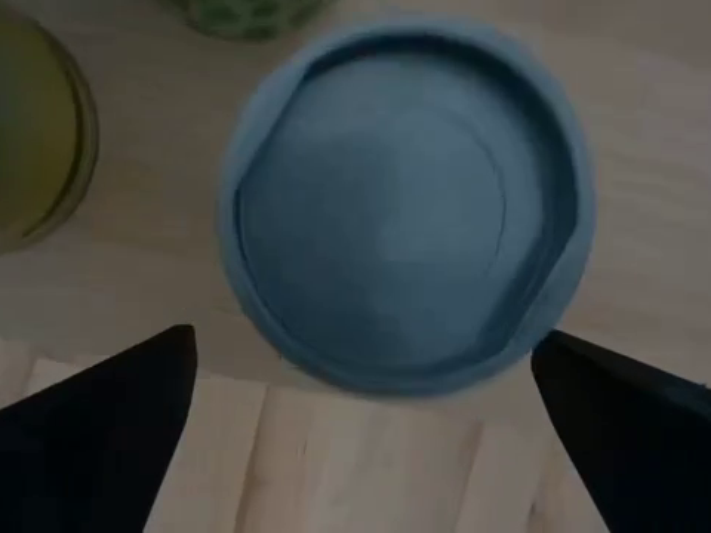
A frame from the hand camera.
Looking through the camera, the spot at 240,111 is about 0.140 m away.
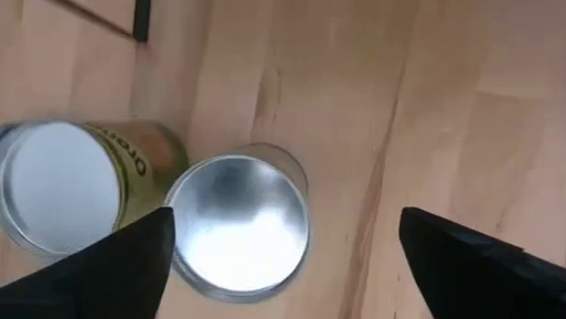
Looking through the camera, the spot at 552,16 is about 0.228 m away.
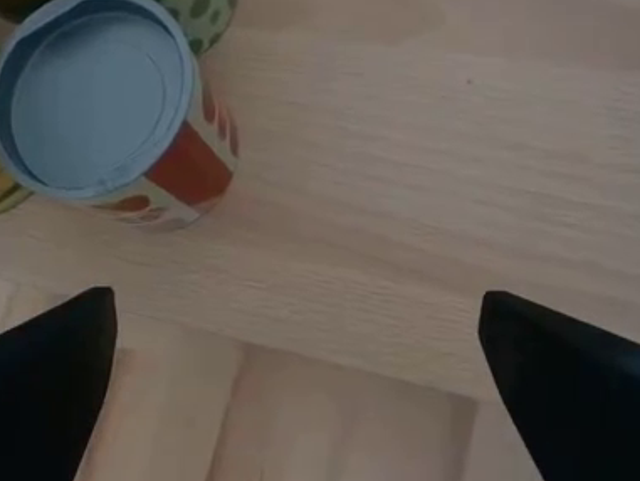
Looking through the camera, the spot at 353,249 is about 0.202 m away.
